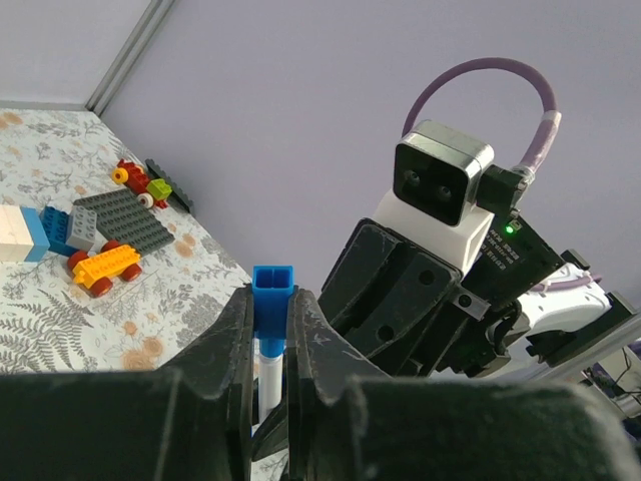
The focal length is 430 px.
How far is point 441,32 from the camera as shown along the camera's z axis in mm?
753

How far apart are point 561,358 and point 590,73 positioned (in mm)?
478

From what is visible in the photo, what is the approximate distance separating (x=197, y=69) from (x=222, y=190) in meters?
0.247

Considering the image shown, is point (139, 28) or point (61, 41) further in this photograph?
point (139, 28)

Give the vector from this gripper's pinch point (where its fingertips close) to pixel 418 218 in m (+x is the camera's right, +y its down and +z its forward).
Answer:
(0.067, -0.032, 0.088)

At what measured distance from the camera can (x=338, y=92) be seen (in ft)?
2.649

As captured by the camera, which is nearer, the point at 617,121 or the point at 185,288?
the point at 185,288

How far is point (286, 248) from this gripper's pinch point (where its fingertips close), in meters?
0.753

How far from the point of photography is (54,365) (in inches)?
17.07

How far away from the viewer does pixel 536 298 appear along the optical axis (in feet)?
1.356

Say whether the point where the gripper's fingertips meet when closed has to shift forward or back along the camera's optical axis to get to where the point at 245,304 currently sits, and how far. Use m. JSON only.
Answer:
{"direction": "back", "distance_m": 0.029}

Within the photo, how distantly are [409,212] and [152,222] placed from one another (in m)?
0.592

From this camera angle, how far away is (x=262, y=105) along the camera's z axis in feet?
2.754

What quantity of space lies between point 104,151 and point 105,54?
0.204 meters

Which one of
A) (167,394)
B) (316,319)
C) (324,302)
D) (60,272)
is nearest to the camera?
(167,394)

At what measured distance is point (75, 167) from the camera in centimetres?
68.8

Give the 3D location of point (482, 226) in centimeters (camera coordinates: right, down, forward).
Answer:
(8.3, -0.7, 23.2)

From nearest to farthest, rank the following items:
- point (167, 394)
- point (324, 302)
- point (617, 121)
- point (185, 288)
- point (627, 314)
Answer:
point (167, 394), point (324, 302), point (627, 314), point (185, 288), point (617, 121)

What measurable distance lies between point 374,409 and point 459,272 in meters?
0.202

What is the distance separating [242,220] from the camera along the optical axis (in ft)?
2.964

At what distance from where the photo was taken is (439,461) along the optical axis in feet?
0.100

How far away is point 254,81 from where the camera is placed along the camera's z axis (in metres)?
0.831

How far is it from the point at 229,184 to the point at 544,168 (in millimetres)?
586

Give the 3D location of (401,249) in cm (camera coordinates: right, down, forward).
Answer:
(4.1, 0.4, 22.6)

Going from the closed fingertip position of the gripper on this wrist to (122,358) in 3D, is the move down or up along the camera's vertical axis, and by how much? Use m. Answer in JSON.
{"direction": "down", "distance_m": 0.124}

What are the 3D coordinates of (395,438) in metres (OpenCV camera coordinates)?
(0.005, 0.014, 0.031)
